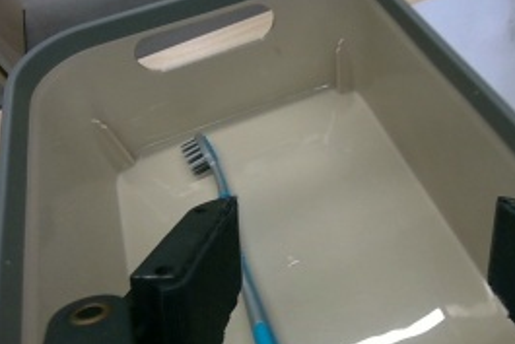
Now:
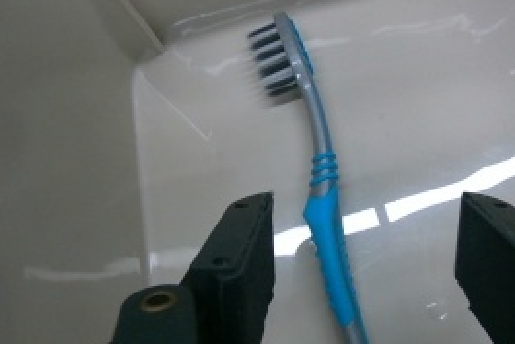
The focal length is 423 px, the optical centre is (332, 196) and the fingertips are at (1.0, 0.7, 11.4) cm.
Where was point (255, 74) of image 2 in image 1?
[186, 166]
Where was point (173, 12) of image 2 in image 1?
[141, 141]
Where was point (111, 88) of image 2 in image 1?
[105, 184]
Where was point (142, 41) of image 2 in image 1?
[123, 159]
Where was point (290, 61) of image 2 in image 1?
[204, 155]
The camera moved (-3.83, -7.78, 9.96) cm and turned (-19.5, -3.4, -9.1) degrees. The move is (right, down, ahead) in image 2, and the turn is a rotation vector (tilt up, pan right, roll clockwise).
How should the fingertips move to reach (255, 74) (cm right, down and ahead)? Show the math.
Match in image 1: (186, 166)
Lens distortion: small
Without the rotation = (186, 166) rotated by (19.5, 3.4, 9.1) degrees = (220, -9)
Parallax in y = -9 − 74 = -83 px
Pixels from centre = -9 − 196 = -205 px
Depth = (focal length × move down − pixels from centre × move ahead) ÷ parallax = (423 × (-7.78) − (-205) × 9.96) ÷ (-83) = (-3290.94 − (-2041.8)) ÷ (-83) = -1249.14 ÷ (-83) = 15.0 cm
Right of the camera = (x − centre x) × depth ÷ focal length = (255 − 332) × 15.0 ÷ 423 = -2.7 cm
Down from the camera = (y − centre y) × depth ÷ focal length = (74 − 196) × 15.0 ÷ 423 = -4.3 cm
From the fingertips = (right, down, depth) − fingertips = (-2.7, -4.3, 15.0) − (1.0, 0.7, 11.4) = (-3.7, -5.0, 3.6) cm
Is that point where the fingertips would close? no
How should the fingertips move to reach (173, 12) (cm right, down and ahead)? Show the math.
Match in image 1: (141, 141)
Lens distortion: small
Without the rotation = (141, 141) rotated by (19.5, 3.4, 9.1) degrees = (173, -47)
Parallax in y = -47 − 12 = -59 px
Pixels from centre = -47 − 196 = -243 px
Depth = (focal length × move down − pixels from centre × move ahead) ÷ parallax = (423 × (-7.78) − (-243) × 9.96) ÷ (-59) = (-3290.94 − (-2420.28)) ÷ (-59) = -870.66 ÷ (-59) = 14.8 cm
Right of the camera = (x − centre x) × depth ÷ focal length = (173 − 332) × 14.8 ÷ 423 = -5.6 cm
Down from the camera = (y − centre y) × depth ÷ focal length = (12 − 196) × 14.8 ÷ 423 = -6.4 cm
From the fingertips = (right, down, depth) − fingertips = (-5.6, -6.4, 14.8) − (1.0, 0.7, 11.4) = (-6.6, -7.1, 3.4) cm
Is that point where the fingertips would close? no
